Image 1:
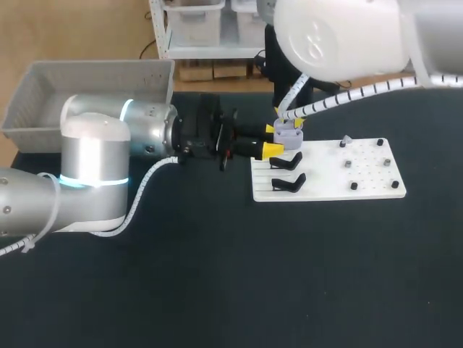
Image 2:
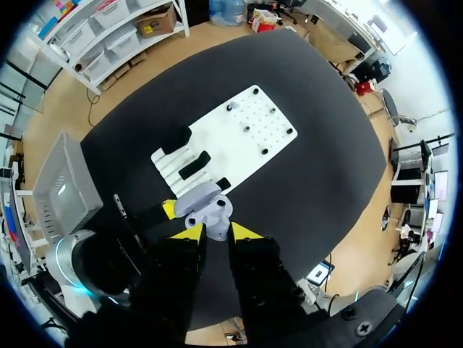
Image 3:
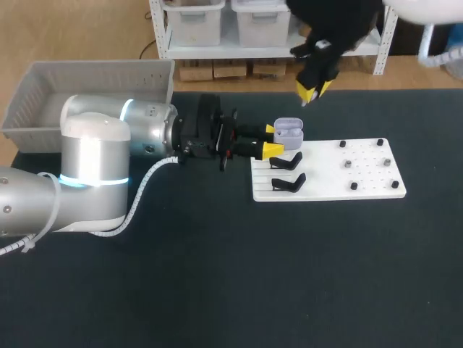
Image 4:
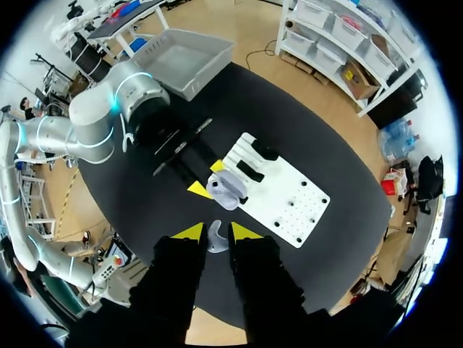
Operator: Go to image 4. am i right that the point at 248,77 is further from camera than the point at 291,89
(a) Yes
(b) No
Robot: (b) No
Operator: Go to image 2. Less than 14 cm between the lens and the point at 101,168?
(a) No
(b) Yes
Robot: (a) No
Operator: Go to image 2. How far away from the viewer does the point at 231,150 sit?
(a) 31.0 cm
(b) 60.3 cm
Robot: (a) 31.0 cm
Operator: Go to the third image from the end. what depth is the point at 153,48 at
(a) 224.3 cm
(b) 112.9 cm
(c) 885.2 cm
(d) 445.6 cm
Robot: (b) 112.9 cm
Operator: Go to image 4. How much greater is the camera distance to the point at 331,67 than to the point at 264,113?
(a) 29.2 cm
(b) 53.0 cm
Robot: (b) 53.0 cm
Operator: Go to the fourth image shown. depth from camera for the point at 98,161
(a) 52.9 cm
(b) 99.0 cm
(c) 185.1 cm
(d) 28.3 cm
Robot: (d) 28.3 cm
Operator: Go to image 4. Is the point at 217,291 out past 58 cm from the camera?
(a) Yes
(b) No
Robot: (b) No
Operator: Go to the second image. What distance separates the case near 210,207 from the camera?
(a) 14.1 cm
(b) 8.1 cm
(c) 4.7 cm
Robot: (a) 14.1 cm
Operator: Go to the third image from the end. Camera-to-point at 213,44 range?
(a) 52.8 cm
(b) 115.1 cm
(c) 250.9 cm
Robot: (b) 115.1 cm
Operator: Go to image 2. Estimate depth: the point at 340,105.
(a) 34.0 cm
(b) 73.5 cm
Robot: (a) 34.0 cm
